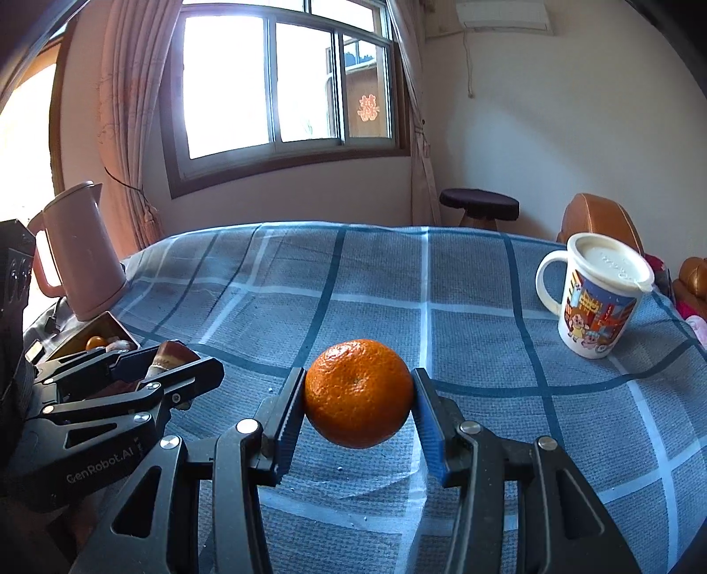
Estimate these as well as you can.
How far back from the lens is the point at [516, 151] in inches? -> 64.0in from the camera.
What depth would a depth sensor at the camera report for the point at [285, 88] in inches? -> About 44.7in from the camera.
Estimate the distance from the camera to the point at [576, 330]. Measure in inches. -> The point at [576, 330] sits about 7.5in away.
How far from the camera would you say the point at [534, 218] is in inches? -> Close to 70.7in.
